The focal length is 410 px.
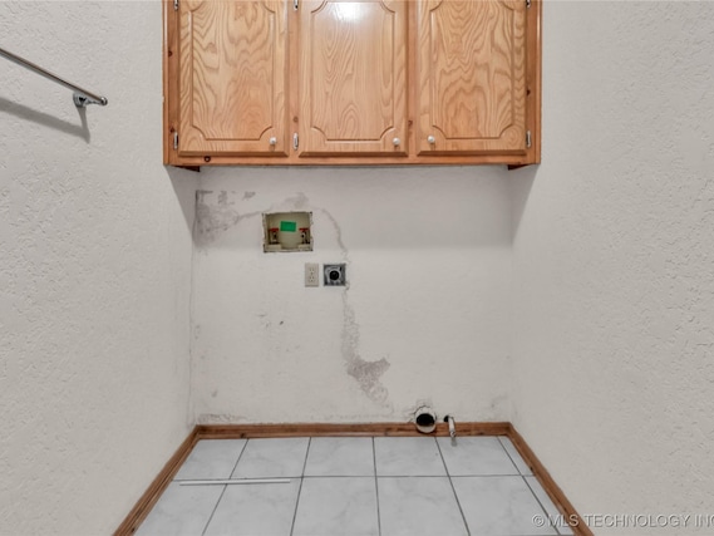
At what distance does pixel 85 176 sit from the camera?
115 cm

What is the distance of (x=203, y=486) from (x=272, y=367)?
57cm

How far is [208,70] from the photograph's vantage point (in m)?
1.62

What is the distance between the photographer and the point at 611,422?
1132mm

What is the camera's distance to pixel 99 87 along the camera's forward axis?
3.96ft

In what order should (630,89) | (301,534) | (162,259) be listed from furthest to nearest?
(162,259), (301,534), (630,89)

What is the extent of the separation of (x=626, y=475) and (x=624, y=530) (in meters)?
0.15

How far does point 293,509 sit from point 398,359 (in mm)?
796

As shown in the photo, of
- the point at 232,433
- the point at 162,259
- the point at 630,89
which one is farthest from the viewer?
the point at 232,433

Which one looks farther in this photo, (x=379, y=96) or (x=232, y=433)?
(x=232, y=433)

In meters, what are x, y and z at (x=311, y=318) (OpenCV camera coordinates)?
(-0.22, 0.24, 1.98)

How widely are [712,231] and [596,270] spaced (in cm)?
40

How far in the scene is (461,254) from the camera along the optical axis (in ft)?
6.42

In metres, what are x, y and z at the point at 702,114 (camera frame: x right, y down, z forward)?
(0.68, -0.30, 0.82)

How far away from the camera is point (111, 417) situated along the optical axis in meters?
1.26

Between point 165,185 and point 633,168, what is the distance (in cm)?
155

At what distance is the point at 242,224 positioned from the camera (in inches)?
77.2

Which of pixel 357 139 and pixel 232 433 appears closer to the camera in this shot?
pixel 357 139

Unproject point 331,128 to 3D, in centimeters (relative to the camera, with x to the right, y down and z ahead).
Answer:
(-10, -55, 163)

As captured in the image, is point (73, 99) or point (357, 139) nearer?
point (73, 99)

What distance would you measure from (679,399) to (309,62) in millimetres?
1578

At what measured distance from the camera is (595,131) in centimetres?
119

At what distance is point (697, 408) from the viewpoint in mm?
837
